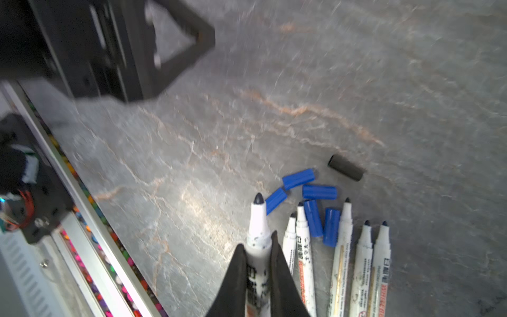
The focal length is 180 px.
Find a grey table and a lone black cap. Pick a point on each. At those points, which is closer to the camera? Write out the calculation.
Grey table: pixel (192, 137), depth ≈ 23.4 cm
Lone black cap: pixel (346, 167), depth ≈ 18.7 cm
Depths: 18.7 < 23.4
Closer to the camera: lone black cap
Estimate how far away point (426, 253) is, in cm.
17.4
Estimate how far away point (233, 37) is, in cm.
25.2
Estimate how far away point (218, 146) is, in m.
0.226
